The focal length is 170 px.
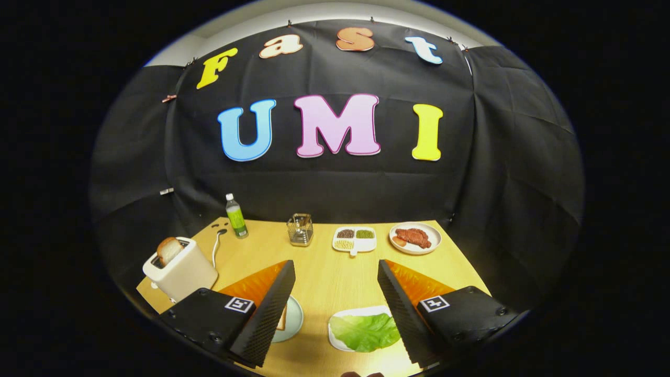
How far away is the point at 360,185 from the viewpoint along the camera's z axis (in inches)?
29.60

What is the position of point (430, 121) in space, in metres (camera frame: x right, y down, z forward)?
(0.410, -0.388, 0.640)

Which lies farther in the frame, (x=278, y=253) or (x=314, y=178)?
(x=314, y=178)

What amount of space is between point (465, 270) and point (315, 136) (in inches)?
31.26

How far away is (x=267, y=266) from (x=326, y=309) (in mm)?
263

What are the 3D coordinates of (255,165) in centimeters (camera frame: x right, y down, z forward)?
(-40.0, -16.2, 73.2)

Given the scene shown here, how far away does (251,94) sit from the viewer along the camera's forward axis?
59.6cm

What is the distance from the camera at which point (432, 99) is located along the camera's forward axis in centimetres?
59.8

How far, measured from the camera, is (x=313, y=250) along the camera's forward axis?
58.4 cm

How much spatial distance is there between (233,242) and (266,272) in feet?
2.148

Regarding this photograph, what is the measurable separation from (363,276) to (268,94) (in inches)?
35.52

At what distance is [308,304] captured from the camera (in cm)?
33.8

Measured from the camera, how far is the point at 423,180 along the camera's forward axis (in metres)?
0.741

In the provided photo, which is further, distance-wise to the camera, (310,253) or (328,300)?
(310,253)

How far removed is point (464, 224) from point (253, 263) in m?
1.042

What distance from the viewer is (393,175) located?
2.406 feet

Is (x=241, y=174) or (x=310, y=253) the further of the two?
(x=241, y=174)

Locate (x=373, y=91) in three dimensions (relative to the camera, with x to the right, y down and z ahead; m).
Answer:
(0.142, -0.511, 0.596)

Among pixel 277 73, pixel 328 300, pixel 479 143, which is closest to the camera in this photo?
pixel 328 300

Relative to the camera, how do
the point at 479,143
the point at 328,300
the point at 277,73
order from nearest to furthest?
the point at 328,300 → the point at 277,73 → the point at 479,143

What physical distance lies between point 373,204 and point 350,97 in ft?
1.834

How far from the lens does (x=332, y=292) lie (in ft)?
1.249

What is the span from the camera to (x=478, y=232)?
68.1 cm
